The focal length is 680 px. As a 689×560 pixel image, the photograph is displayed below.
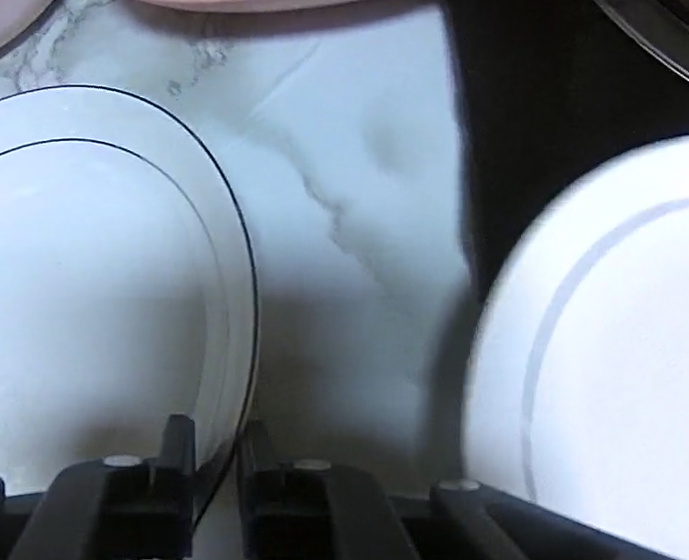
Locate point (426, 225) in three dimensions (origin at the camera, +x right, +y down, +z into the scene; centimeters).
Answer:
(2.6, -1.7, 21.0)

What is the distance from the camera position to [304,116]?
23.7 centimetres

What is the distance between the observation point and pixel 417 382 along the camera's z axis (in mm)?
190

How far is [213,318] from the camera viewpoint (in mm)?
172

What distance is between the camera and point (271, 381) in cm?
19.8

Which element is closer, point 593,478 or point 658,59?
point 593,478

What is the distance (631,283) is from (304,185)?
110 millimetres

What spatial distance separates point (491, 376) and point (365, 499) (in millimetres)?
79

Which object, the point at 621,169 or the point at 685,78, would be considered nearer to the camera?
the point at 621,169

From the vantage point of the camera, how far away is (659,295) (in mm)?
170

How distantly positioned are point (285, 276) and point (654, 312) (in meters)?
0.112

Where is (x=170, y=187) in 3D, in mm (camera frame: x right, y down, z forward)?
(-50, -27, 188)

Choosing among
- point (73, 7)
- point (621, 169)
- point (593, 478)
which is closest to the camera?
point (593, 478)

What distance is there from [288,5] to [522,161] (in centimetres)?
9.8

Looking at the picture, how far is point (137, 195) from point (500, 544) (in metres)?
0.152

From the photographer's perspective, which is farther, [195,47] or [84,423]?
[195,47]

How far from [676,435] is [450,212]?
0.317 feet

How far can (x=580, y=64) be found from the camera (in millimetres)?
216

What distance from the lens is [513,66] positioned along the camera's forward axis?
22.2cm

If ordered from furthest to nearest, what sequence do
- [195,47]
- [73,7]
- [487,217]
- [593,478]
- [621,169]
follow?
[73,7], [195,47], [487,217], [621,169], [593,478]

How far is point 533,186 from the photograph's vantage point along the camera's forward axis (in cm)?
20.1

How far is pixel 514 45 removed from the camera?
226 millimetres

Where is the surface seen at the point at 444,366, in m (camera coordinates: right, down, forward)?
(0.029, 0.024, 0.191)
